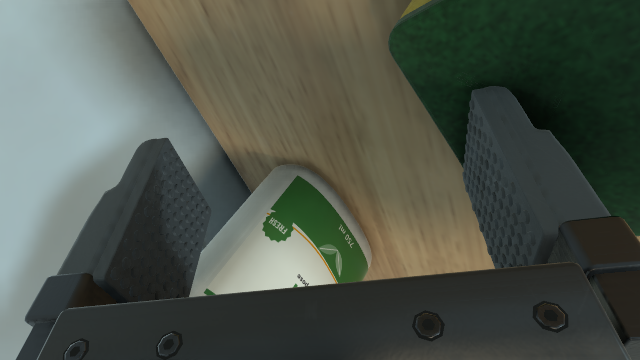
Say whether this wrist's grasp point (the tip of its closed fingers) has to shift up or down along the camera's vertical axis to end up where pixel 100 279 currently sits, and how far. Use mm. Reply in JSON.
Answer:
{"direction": "down", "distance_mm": 30}

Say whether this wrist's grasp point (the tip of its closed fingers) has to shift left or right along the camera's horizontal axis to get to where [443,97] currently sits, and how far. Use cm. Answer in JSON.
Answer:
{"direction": "right", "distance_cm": 3.8}

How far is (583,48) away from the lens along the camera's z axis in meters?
0.09

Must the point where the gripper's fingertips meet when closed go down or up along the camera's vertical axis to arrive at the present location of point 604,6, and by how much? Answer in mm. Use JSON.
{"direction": "up", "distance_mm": 31}

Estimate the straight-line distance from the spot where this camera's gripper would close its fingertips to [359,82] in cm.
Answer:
6.2

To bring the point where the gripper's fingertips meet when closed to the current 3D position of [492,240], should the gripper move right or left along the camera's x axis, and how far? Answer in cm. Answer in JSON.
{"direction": "right", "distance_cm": 4.8}

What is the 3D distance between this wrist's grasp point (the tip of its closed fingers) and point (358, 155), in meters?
0.09

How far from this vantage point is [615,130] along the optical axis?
10.2cm

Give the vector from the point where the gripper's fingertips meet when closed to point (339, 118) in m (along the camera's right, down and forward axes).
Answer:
(0.009, -0.025, 0.070)

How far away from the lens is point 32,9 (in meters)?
0.20

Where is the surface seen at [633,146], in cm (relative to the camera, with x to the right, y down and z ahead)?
(8.3, -0.9, 10.2)

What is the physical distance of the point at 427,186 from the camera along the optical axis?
0.20 meters

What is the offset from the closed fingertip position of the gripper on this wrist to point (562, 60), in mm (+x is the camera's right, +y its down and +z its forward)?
(60, -23, -35)

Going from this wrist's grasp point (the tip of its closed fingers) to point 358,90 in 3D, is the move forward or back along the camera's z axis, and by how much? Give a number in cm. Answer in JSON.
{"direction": "forward", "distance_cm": 5.0}

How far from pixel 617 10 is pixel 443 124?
54mm

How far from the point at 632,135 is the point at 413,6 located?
2.70 inches

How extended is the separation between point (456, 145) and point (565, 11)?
0.05 meters

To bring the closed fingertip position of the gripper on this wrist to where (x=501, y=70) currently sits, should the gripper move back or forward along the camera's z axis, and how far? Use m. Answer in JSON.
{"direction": "back", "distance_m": 0.023}

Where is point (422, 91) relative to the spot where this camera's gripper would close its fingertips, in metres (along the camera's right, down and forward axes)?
(0.032, -0.021, -0.009)

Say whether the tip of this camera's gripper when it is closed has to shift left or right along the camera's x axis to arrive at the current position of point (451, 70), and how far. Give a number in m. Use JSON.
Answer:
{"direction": "right", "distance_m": 0.038}
